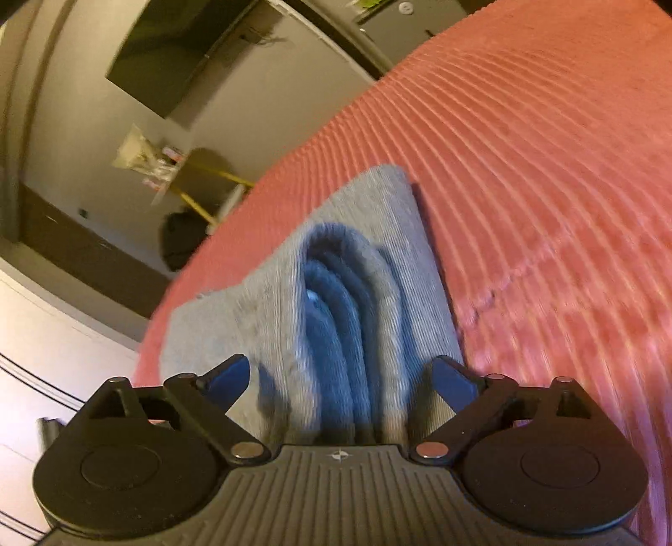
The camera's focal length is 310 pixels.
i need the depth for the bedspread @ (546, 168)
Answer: Approximately 0.5 ft.
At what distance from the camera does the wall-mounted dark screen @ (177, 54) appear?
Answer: Around 4.0 ft.
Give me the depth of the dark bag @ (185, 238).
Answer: 6.1 ft.
